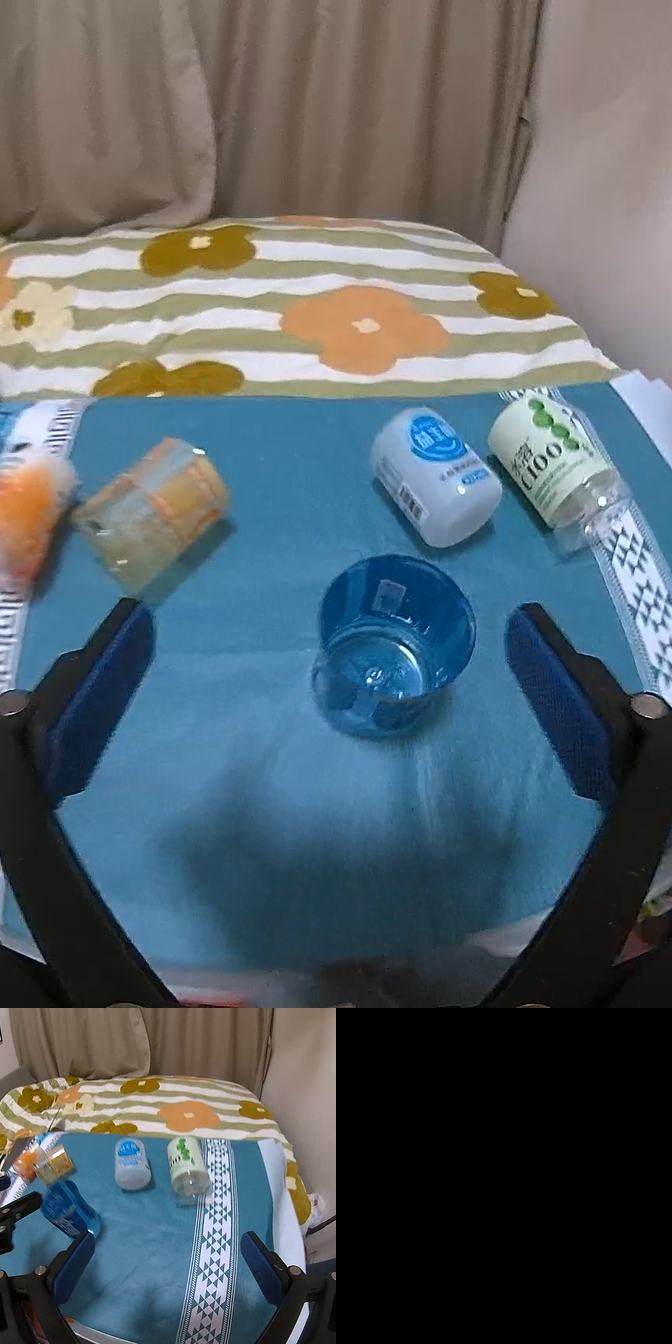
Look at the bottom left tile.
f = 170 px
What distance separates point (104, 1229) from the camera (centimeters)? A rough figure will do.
Approximately 25 centimeters.
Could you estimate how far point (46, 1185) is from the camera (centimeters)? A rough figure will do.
Somewhere near 31 centimeters.
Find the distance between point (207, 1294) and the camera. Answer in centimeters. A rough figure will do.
Close to 19 centimeters.
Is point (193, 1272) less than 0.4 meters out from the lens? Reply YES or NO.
YES
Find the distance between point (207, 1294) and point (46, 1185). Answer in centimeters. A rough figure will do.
Roughly 37 centimeters.
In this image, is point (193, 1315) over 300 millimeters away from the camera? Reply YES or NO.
NO
